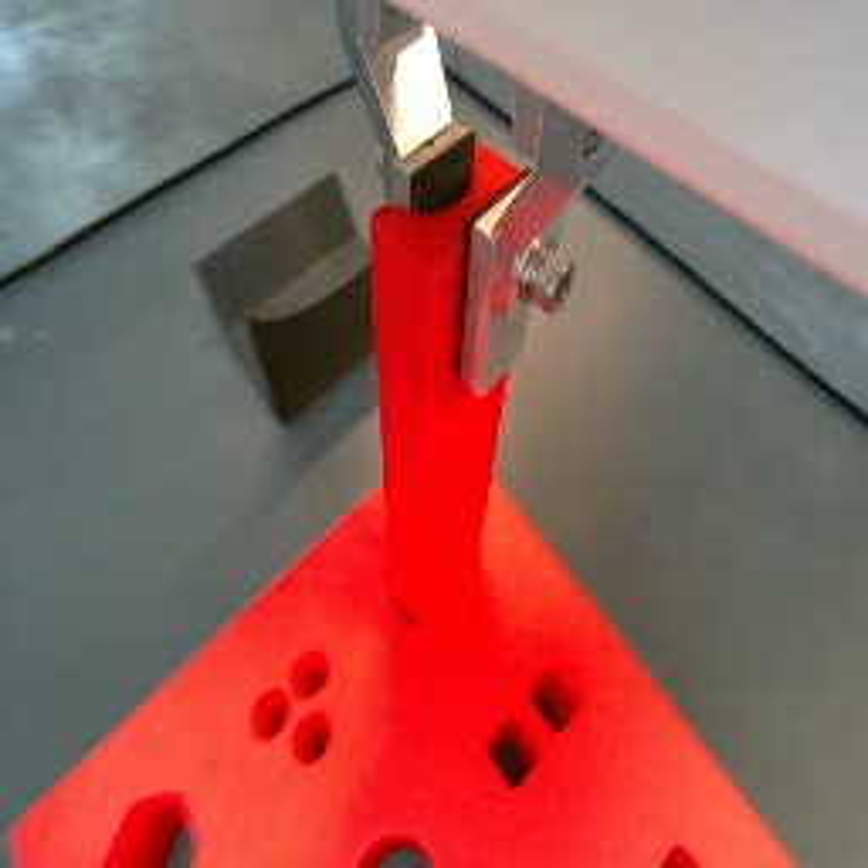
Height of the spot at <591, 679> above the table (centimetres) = 4.9
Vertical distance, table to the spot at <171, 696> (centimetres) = 4.9
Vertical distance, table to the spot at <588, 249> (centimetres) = 0.0
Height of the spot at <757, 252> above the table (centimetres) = 2.9
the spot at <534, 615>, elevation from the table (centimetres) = 4.9
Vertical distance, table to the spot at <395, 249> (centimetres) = 19.8
